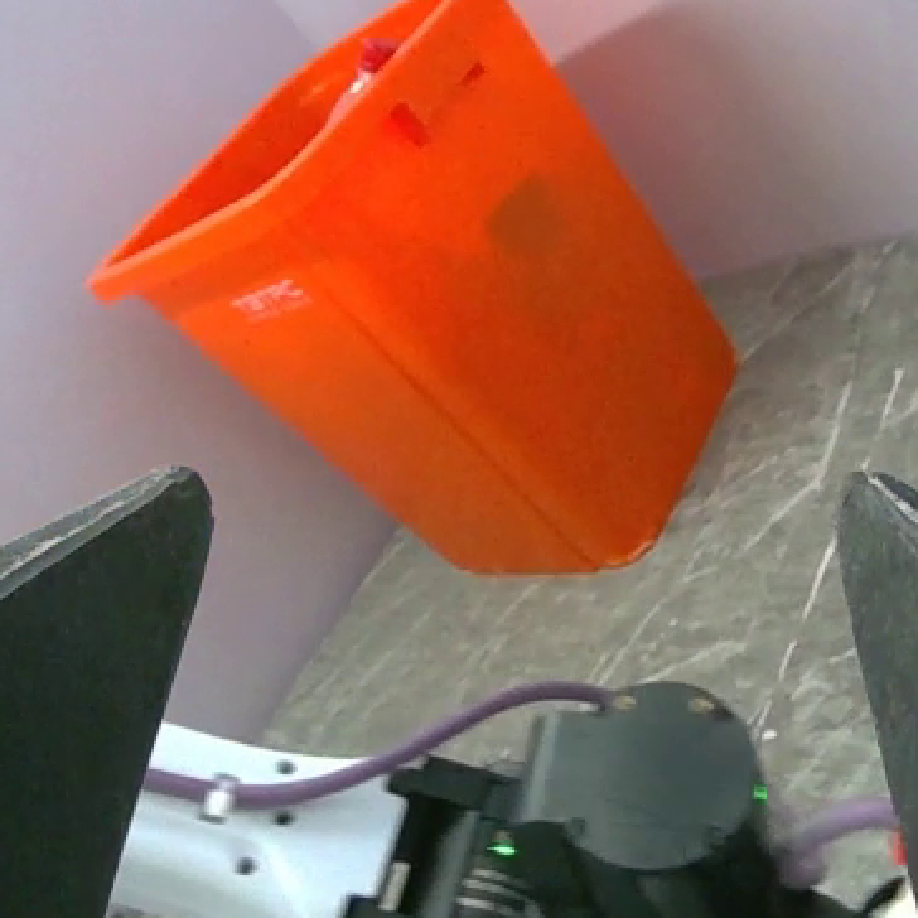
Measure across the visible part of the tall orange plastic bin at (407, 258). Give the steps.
Real size ≈ 48.0 cm
Edge pixels: (274, 93), (675, 501)
Apparent size = sqrt((675 - 274)^2 + (501 - 93)^2) = 572 px
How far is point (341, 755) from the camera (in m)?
0.854
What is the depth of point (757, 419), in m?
0.837
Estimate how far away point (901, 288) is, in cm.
85.0
